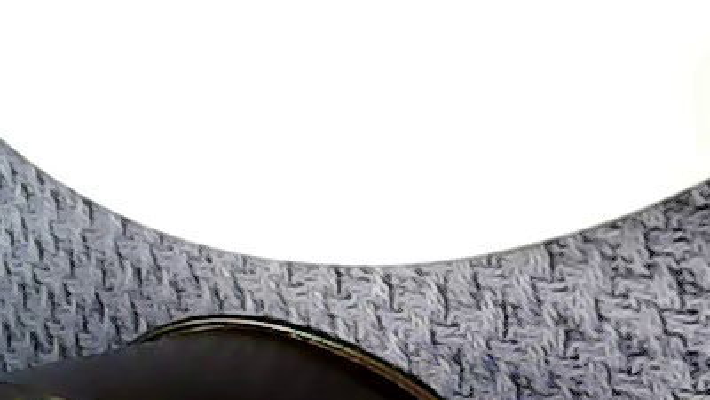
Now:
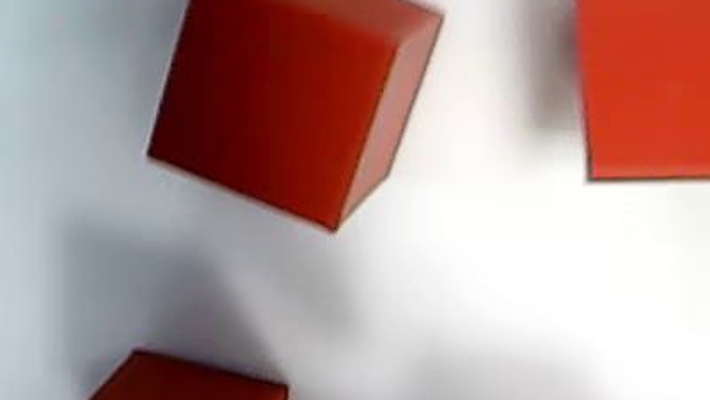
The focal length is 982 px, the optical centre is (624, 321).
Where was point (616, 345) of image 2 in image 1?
out of view
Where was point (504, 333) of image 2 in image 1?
out of view
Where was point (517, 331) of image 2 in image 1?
out of view
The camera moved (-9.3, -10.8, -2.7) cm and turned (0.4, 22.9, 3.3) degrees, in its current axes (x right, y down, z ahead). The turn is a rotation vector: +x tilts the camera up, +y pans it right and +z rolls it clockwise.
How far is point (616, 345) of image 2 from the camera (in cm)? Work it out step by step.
Match in image 1: out of view, so can't triangulate
Depth by eye ≈ 11.3 cm
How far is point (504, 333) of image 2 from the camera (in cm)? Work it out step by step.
Match in image 1: out of view, so can't triangulate
Depth by eye ≈ 11.3 cm
